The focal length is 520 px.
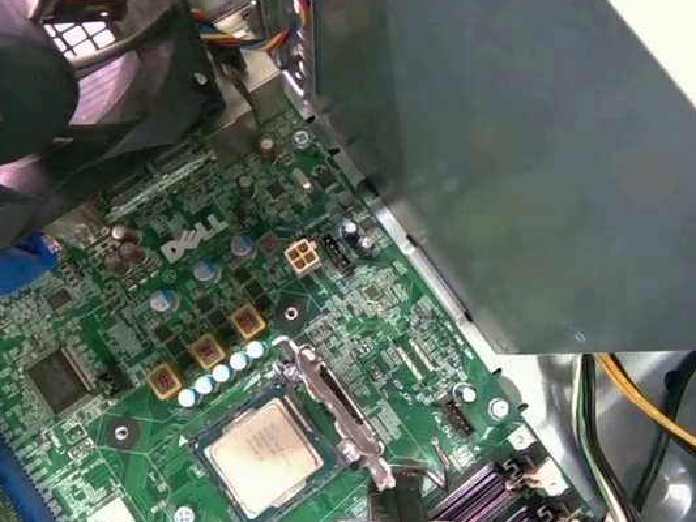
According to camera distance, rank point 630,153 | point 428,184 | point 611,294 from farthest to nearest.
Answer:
point 428,184
point 611,294
point 630,153

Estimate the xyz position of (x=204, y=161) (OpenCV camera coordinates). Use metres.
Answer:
(-0.057, -0.040, 0.210)

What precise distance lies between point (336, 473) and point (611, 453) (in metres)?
0.115

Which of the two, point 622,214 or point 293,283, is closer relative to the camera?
point 622,214

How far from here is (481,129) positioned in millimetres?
119

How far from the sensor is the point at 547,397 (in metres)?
0.208

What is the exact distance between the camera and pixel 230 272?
0.203 metres

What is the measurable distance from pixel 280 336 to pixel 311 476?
0.053m

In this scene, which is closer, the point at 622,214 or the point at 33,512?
the point at 622,214

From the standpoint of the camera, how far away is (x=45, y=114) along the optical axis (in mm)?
116

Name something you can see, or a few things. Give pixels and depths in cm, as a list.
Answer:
- silver socket lever [333, 410]: 18.9 cm
- cpu [264, 452]: 18.4 cm
- big grey box [536, 161]: 10.7 cm
- black fan [26, 82]: 10.6 cm

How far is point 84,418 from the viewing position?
189mm

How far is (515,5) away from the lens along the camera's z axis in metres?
0.086

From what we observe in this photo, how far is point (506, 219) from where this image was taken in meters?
0.135

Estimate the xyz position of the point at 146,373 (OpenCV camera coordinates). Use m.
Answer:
(-0.075, 0.042, 0.194)

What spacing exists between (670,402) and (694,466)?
29 millimetres

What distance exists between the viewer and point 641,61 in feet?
0.233

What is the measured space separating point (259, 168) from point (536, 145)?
5.15 inches
